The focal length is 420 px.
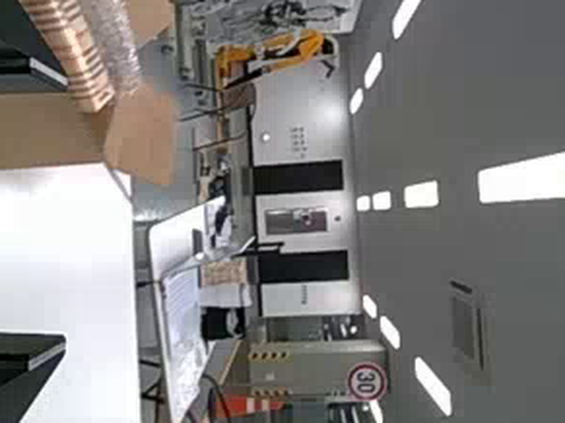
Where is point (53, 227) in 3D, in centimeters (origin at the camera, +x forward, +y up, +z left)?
(46.3, -1.9, 26.3)

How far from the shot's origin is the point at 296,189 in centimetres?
918.3

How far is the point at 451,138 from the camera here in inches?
173.86

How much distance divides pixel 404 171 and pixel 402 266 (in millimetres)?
1448

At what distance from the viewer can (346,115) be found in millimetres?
9085

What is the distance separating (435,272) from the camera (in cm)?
506.2

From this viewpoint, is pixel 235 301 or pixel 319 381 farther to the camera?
pixel 319 381

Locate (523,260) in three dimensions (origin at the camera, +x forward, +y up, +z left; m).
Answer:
(3.164, -0.362, -1.747)

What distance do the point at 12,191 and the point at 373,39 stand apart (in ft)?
25.53

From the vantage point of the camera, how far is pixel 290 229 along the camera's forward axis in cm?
924.2

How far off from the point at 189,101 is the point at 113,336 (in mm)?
4212

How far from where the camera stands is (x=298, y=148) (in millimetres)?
9117

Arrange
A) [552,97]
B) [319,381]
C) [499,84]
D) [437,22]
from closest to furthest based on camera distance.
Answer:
[552,97] → [499,84] → [437,22] → [319,381]

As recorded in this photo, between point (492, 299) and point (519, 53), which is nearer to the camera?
point (519, 53)

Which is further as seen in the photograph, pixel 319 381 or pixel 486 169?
pixel 319 381

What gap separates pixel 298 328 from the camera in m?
9.67

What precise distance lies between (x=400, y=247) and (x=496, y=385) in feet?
10.07

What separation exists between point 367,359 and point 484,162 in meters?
5.30

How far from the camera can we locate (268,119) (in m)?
9.04

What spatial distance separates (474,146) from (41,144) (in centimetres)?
407.4

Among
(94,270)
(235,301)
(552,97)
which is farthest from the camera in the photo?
(552,97)

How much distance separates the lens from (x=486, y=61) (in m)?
3.60

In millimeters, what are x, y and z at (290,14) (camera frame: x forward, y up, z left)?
(3856, 1807, -64)
